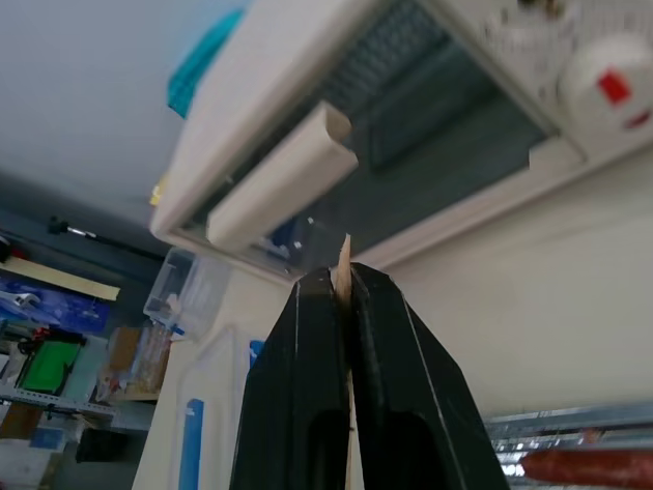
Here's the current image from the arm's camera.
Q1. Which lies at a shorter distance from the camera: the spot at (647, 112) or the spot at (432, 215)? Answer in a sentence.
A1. Between the spot at (647, 112) and the spot at (432, 215), the one more in the foreground is the spot at (647, 112).

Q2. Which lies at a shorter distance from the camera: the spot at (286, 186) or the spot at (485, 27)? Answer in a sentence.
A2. Between the spot at (286, 186) and the spot at (485, 27), the one more in the foreground is the spot at (485, 27).

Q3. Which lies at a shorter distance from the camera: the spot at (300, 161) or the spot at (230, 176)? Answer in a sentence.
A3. Between the spot at (300, 161) and the spot at (230, 176), the one more in the foreground is the spot at (300, 161).

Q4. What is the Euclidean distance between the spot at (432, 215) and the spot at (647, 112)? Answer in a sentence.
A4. distance from the spot at (432, 215) to the spot at (647, 112) is roughly 13.9 cm

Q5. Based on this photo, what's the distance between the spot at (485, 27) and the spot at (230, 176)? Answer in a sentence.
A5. The actual distance between the spot at (485, 27) and the spot at (230, 176) is close to 16.6 cm.

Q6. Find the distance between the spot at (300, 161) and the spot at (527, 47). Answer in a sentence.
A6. The real-world distance between the spot at (300, 161) and the spot at (527, 47) is approximately 12.0 cm.

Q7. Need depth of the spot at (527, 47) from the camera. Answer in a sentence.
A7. The depth of the spot at (527, 47) is 19.0 cm.

